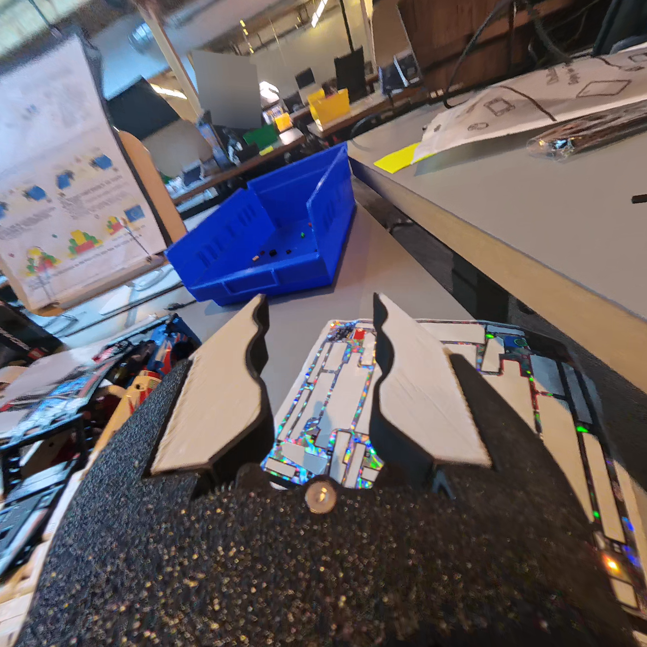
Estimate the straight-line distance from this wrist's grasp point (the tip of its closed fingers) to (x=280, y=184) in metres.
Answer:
0.466

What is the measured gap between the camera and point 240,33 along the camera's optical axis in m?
4.906

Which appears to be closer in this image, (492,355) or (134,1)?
(492,355)

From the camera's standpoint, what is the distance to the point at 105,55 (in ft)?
14.792

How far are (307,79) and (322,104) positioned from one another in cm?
398.8

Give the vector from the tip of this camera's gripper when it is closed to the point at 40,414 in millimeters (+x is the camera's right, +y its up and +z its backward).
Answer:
(-227, -87, -66)

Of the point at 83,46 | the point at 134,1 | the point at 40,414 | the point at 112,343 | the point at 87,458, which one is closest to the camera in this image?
the point at 87,458

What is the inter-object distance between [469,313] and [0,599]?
354 mm

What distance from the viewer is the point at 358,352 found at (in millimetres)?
240

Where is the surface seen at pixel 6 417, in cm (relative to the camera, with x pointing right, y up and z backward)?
(-40.8, -12.1, -35.0)

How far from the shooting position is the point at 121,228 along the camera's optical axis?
49.3 centimetres

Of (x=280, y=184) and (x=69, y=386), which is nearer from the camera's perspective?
(x=69, y=386)

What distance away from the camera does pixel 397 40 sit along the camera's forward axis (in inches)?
53.09

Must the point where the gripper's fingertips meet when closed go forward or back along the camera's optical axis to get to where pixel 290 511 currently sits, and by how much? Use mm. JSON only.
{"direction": "back", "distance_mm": 103}

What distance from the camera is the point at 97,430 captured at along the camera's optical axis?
8.22 inches

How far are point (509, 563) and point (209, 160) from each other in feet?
6.520

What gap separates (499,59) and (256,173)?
141.5cm

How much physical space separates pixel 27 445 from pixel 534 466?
31.5 centimetres

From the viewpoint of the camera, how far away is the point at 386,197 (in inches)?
13.52

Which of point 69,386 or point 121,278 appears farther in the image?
point 121,278

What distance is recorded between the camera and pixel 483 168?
0.744 feet

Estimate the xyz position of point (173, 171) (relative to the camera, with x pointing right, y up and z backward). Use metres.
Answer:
(-0.907, 0.915, -1.636)

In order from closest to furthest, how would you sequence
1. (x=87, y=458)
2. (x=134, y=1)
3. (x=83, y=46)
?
(x=87, y=458)
(x=83, y=46)
(x=134, y=1)

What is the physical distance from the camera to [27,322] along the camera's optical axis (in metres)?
0.505

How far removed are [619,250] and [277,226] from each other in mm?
552

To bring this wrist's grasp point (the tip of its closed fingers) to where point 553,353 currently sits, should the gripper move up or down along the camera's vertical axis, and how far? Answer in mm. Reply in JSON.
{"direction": "down", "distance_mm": 34}

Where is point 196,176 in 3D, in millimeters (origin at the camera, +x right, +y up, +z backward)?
(-753, 875, -1611)
